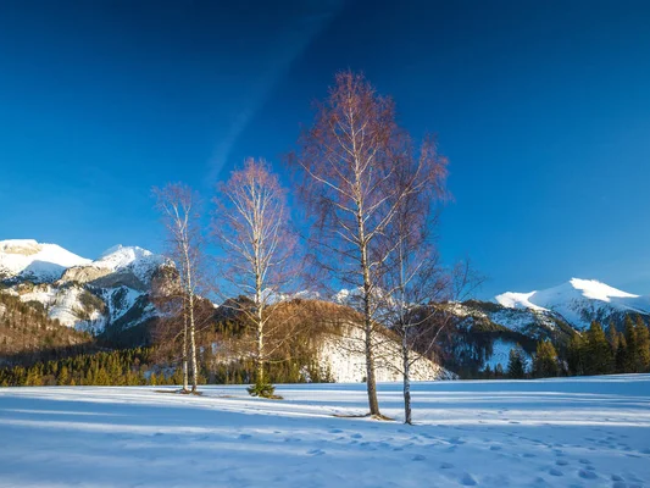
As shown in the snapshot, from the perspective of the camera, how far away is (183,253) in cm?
1911

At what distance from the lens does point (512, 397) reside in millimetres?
18892

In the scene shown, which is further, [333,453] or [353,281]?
[353,281]

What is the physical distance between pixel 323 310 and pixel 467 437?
467cm

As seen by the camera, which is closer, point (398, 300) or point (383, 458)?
point (383, 458)

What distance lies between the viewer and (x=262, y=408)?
11.4m

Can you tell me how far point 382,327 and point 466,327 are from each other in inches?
88.3

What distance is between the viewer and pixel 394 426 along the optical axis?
8518mm

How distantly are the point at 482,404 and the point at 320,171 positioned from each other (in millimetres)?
12536

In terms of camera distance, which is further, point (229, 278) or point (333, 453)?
point (229, 278)

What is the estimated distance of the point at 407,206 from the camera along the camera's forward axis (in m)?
10.1

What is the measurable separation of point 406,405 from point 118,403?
869 centimetres

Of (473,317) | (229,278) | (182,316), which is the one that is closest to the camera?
(473,317)

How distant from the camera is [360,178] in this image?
1082 cm

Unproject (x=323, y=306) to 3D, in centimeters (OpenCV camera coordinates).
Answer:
(-5, 180, 1047)

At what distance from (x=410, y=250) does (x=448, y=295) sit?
151 centimetres

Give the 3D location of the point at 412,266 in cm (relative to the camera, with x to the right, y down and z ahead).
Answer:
(235, 60, 987)

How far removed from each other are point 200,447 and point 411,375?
257 inches

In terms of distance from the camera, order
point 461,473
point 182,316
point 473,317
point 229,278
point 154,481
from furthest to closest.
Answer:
1. point 182,316
2. point 229,278
3. point 473,317
4. point 461,473
5. point 154,481

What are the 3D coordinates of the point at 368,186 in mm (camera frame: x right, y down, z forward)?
(1293, -1725, 10866)

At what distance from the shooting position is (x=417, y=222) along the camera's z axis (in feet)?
32.9

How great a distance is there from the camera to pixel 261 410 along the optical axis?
10558 millimetres

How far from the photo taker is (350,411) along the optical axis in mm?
12189
